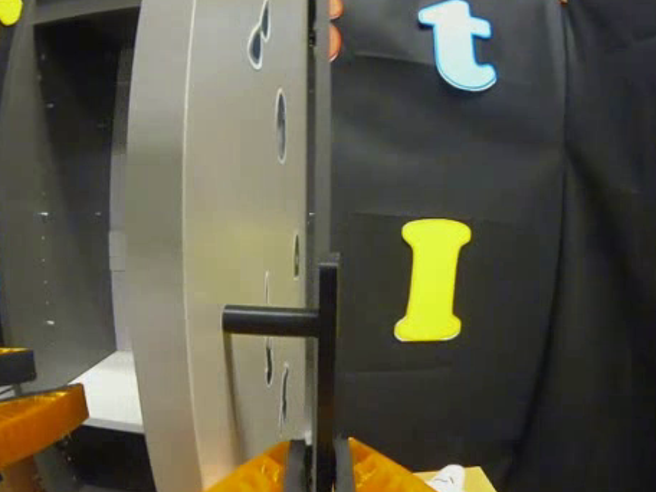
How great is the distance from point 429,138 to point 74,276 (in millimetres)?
784

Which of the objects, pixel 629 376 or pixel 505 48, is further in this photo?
pixel 505 48

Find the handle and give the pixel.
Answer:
(321, 338)

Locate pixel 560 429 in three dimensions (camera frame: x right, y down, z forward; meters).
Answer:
(0.597, 0.534, 0.986)

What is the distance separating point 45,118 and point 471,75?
0.90 metres

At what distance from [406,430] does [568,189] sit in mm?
793

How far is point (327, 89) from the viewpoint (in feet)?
1.44

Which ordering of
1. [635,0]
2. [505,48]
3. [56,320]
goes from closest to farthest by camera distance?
1. [56,320]
2. [635,0]
3. [505,48]

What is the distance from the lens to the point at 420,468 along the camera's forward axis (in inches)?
42.23

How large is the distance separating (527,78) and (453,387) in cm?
89.6

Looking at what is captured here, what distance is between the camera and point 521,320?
3.509ft

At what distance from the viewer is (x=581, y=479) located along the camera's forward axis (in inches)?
34.33

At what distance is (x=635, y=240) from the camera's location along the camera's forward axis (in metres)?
0.82

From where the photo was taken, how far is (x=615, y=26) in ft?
2.68

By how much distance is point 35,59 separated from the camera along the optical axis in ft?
1.50

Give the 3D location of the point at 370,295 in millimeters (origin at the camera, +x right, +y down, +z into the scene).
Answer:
(93, 123, 994)

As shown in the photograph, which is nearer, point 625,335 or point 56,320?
point 56,320

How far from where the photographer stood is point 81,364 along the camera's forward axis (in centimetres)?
56.8
